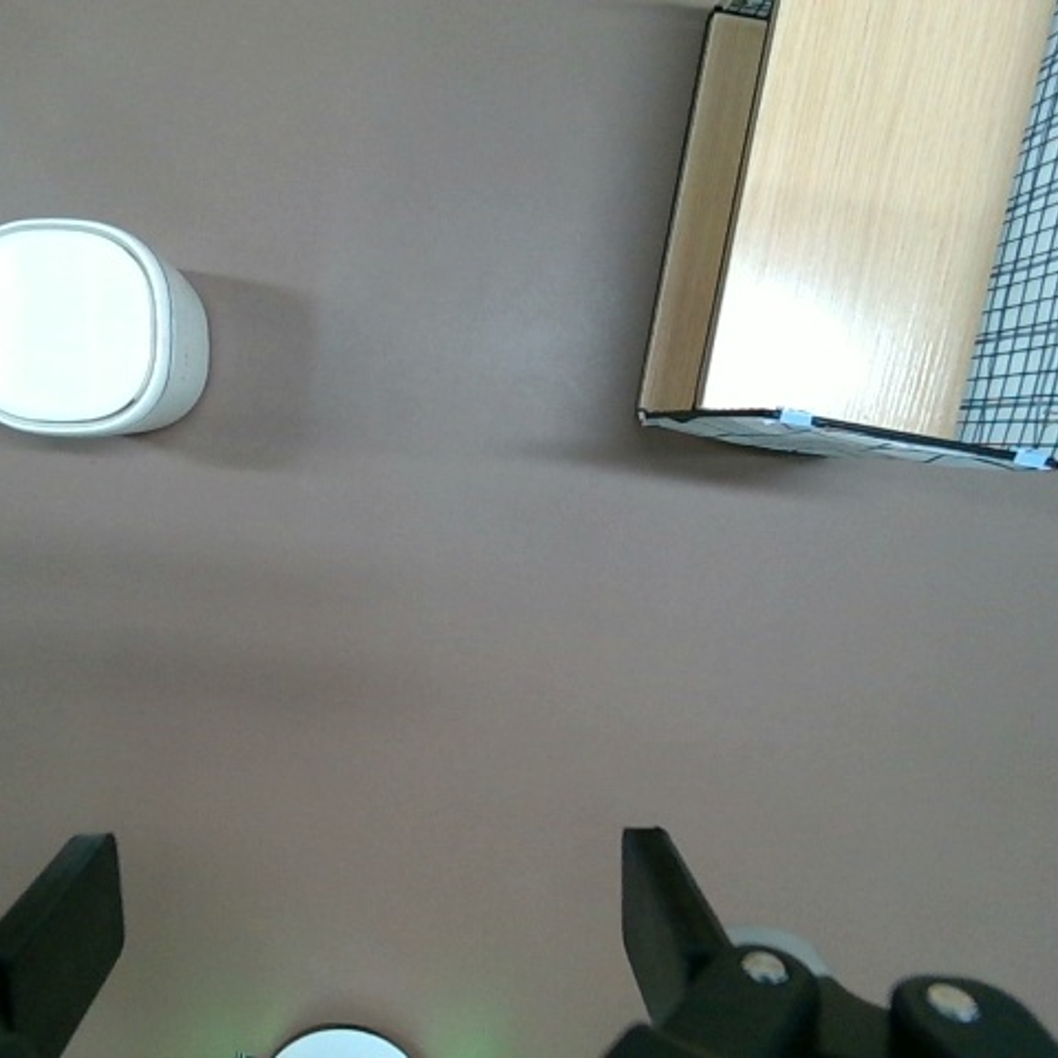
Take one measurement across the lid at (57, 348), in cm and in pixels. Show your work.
True span ≈ 12.1 cm
Endpoints: (57, 221), (57, 422)
Span in pixels = 422 − 221 = 201 px
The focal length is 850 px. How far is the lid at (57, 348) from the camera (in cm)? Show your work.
Distance = focal length × true span / span in pixels = 850 × 12.1 / 201 = 51.2 cm
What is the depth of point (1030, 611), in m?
0.682
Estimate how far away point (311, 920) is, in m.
0.718
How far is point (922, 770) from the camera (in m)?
0.701
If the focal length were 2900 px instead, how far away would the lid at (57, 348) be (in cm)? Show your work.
Distance = focal length × true span / span in pixels = 2900 × 12.1 / 201 = 174.6 cm
